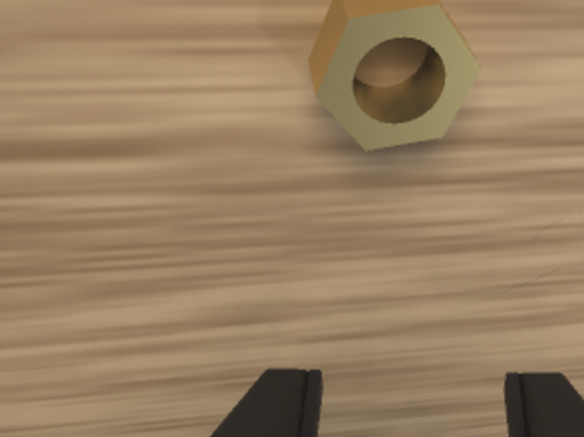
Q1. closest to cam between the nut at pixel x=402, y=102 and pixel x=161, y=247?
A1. The nut at pixel x=402, y=102 is the nearer one.

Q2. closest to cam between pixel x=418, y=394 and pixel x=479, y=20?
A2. Pixel x=479, y=20 is the nearer one.

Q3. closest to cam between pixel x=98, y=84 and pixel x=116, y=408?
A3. Pixel x=98, y=84 is the nearer one.

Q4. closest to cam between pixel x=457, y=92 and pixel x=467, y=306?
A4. Pixel x=457, y=92 is the nearer one.

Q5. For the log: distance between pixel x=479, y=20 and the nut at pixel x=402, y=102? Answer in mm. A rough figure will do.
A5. I'd say 26 millimetres.

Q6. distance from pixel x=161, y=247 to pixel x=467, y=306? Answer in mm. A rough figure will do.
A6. Looks like 99 millimetres.

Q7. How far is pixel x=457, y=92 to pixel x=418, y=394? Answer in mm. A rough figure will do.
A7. Just about 135 millimetres.

